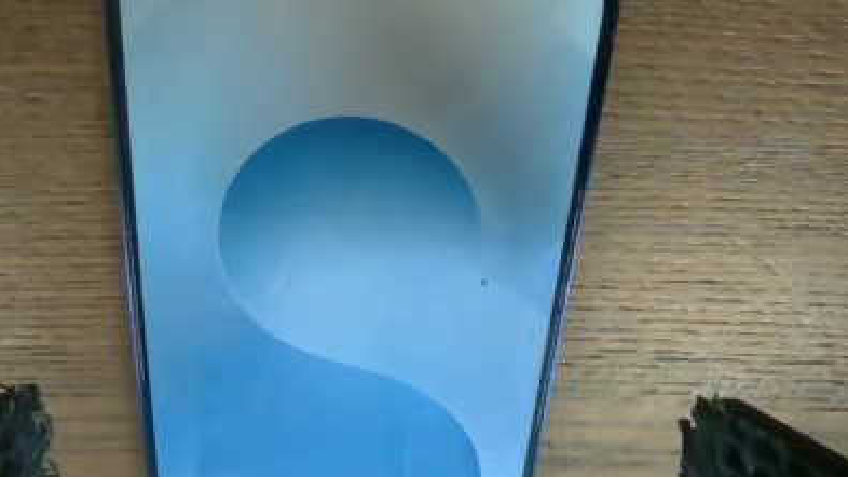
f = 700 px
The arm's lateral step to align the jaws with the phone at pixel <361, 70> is 2 millimeters to the left.
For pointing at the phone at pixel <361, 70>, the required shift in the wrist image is up.
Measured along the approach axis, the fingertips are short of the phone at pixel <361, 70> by 33 millimeters.
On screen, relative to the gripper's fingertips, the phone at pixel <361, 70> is higher.
